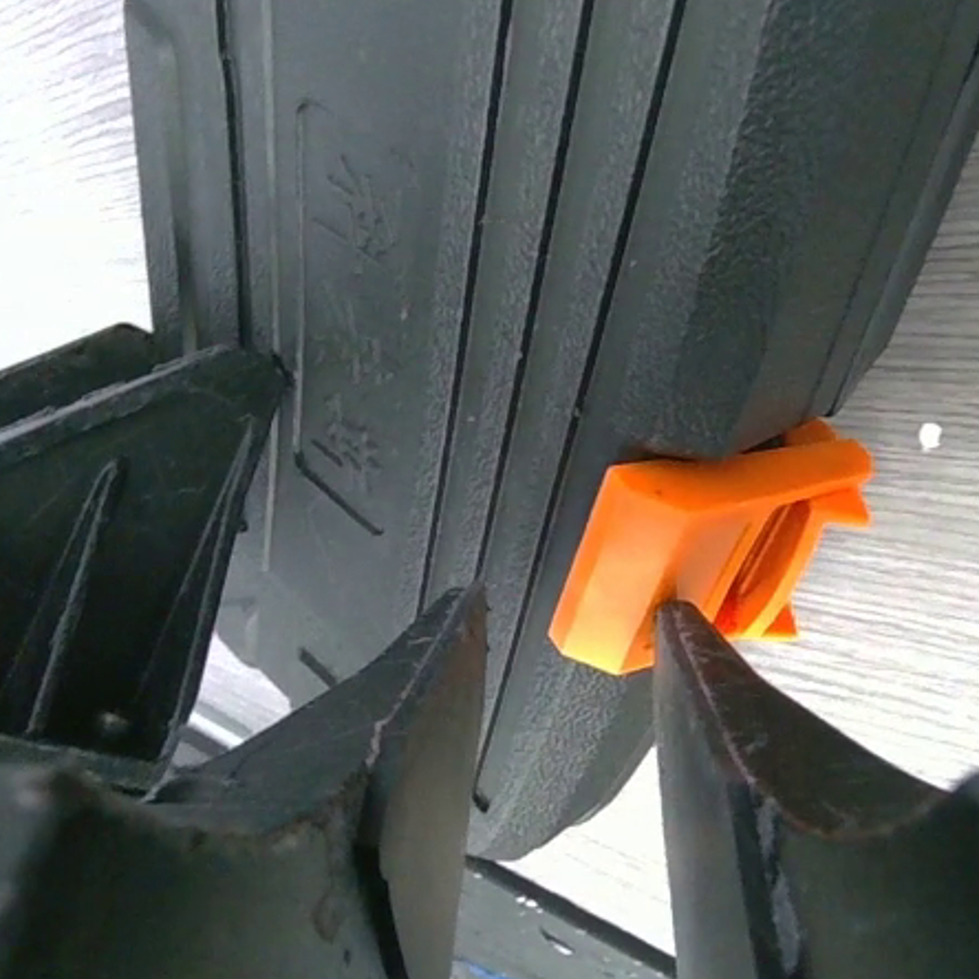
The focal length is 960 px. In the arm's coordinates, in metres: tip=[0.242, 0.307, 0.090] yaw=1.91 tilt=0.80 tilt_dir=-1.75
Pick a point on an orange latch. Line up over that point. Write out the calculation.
Orange latch: at (702, 536)
Where the gripper would land: (561, 616)
Error right in the image ≈ 0.019 m
Error up in the image ≈ 0.019 m
Image right, in the arm's axes = (cos(yaw), sin(yaw)) = (cos(1.91), sin(1.91)) = (-0.333, 0.943)
Image up, in the arm's axes = (-sin(yaw), cos(yaw)) = (-0.943, -0.333)
Move = error right * image right + error up * image up = 0.019 * (-0.333, 0.943) + 0.019 * (-0.943, -0.333) = (-0.024, 0.012) m
Goal = tip + move = (0.242, 0.307) + (-0.024, 0.012) = (0.218, 0.319) m
Length of the move = sqrt((-0.024)^2 + 0.012^2) = 0.027 m
Lined up to begin with (within 0.02 m)? 0.027 >= 0.02, so no
